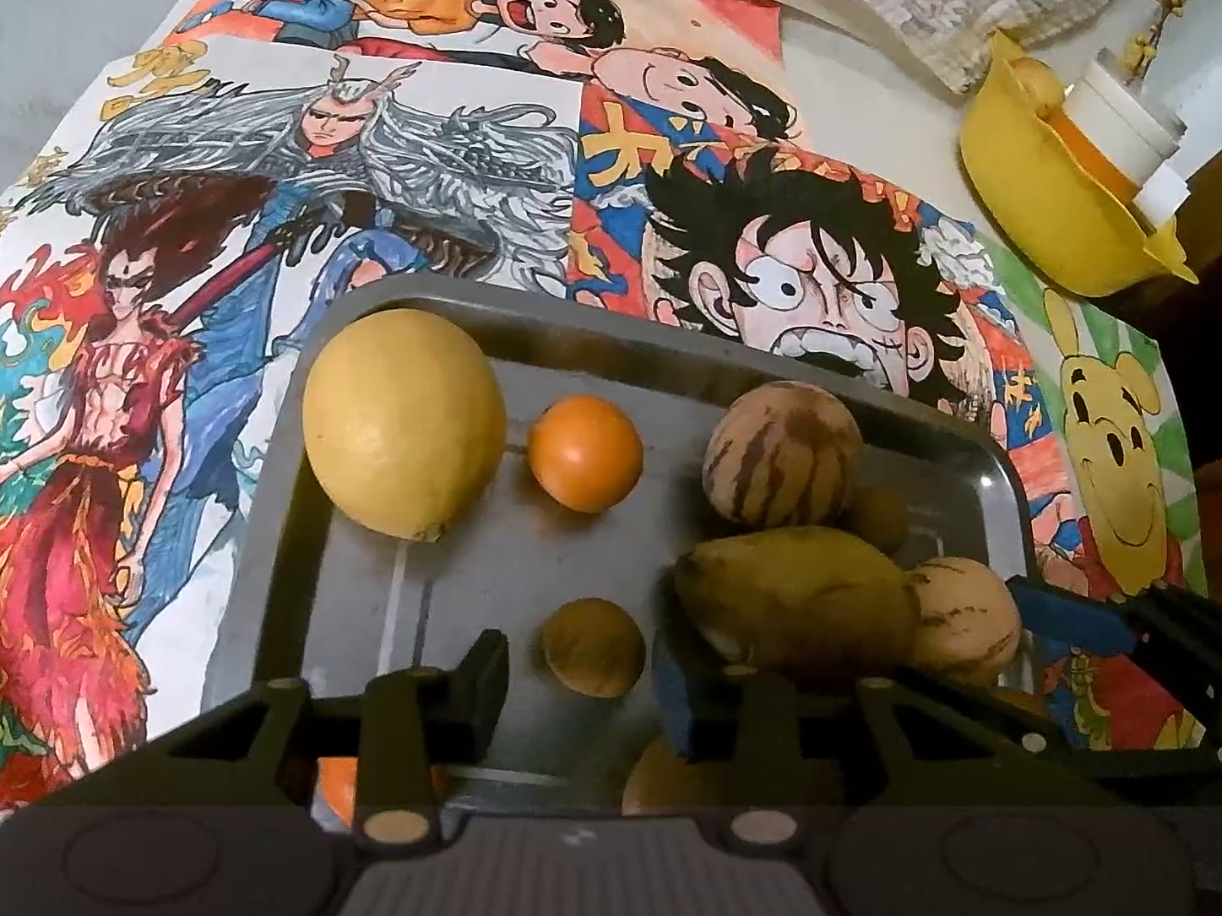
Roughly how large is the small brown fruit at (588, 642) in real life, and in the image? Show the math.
Physical size ≈ 3.0 cm
Edge pixels: (558, 609), (631, 689)
Apparent size = sqrt((631 - 558)^2 + (689 - 609)^2) = 108 px
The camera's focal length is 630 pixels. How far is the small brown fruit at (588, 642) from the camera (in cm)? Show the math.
Distance = focal length * physical size / apparent size = 630 * 3.0 / 108 = 17.5 cm
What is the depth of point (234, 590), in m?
0.150
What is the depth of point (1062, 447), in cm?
27.9
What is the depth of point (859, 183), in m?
0.297
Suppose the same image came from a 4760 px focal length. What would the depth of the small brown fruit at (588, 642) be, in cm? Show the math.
Distance = focal length * physical size / apparent size = 4760 * 3.0 / 108 = 132.2 cm
